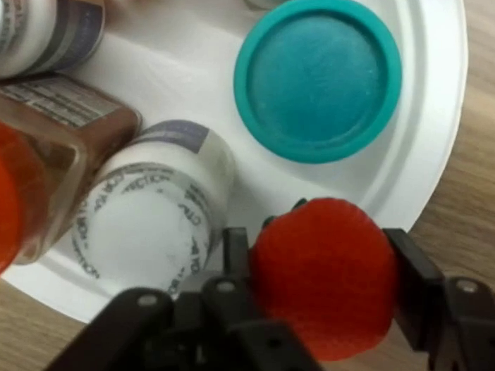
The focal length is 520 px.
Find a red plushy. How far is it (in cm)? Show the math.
Location: (328, 288)
Opposite edges: (270, 222), (388, 329)
Apparent size = √((388 - 270)² + (329 - 222)²) = 159 px
Physical size ≈ 4.4 cm
Distance = focal length × physical size / apparent size = 520 × 4.4 / 159 = 14.4 cm
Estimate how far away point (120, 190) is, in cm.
14.2
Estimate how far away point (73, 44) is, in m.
0.182
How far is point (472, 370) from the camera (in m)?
0.089
